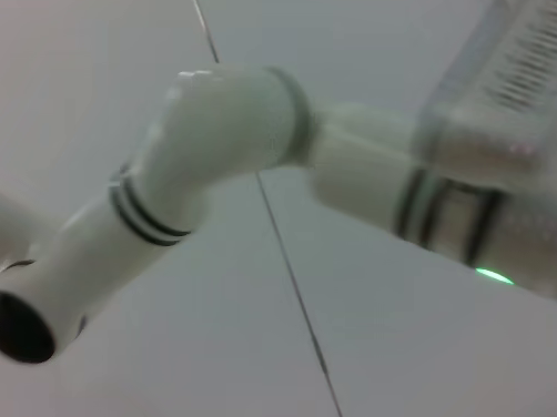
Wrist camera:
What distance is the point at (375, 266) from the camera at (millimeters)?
819
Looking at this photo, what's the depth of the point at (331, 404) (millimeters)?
799
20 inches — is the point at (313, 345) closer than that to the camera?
No
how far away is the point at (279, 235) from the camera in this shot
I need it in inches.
31.7
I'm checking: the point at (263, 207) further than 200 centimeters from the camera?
No
